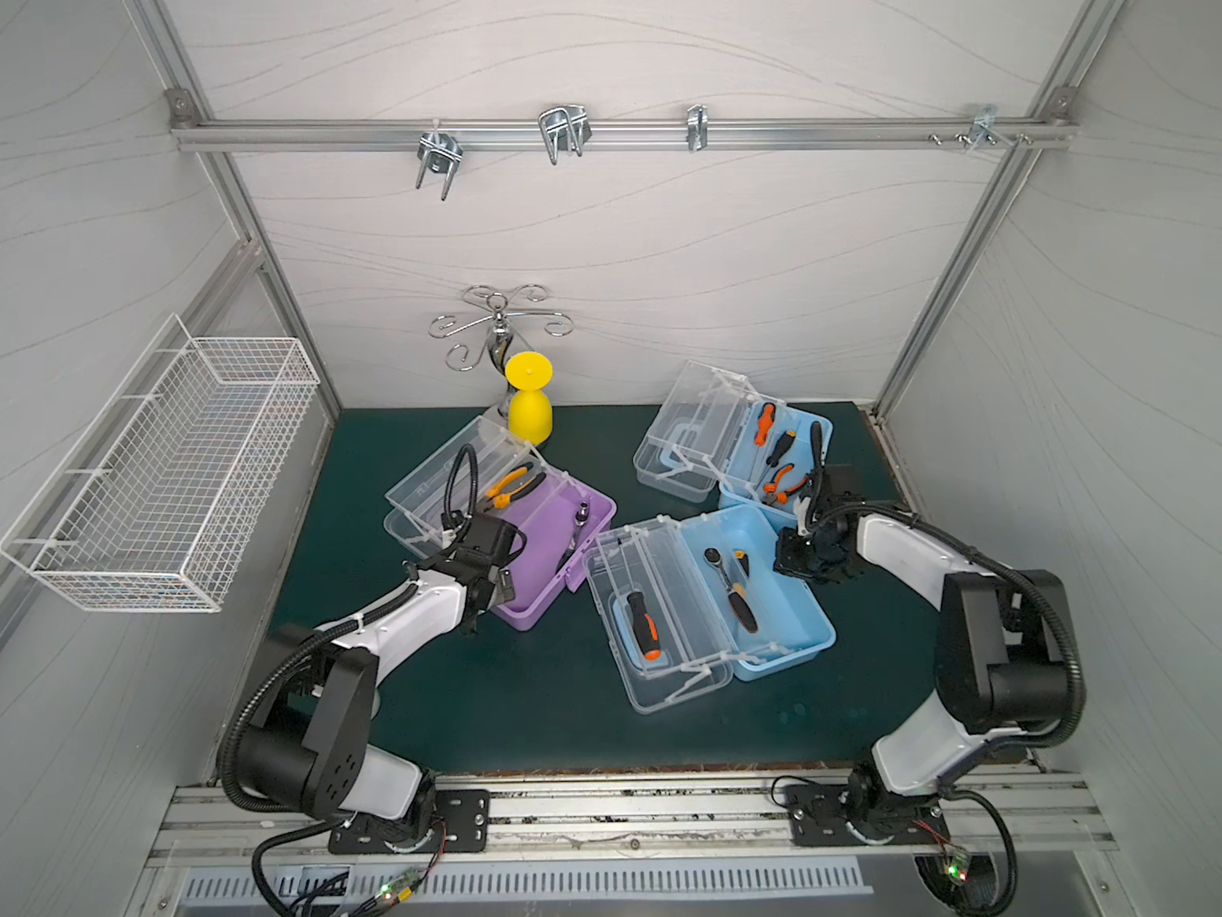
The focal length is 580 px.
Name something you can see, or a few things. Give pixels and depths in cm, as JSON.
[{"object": "small blue toolbox clear lid", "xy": [692, 447], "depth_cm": 103.8}, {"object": "black handled screwdriver", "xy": [784, 444], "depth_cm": 116.0}, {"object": "silver hook stand", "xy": [492, 333], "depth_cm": 96.5}, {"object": "orange handled screwdriver", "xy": [769, 415], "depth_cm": 110.6}, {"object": "white wire basket", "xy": [182, 460], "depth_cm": 73.2}]
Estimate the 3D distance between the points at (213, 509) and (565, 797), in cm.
56.7
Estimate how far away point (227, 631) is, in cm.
88.3
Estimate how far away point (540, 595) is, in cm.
88.2
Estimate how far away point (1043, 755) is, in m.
0.855
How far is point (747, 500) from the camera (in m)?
1.014
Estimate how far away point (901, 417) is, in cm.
123.2
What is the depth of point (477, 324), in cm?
95.2
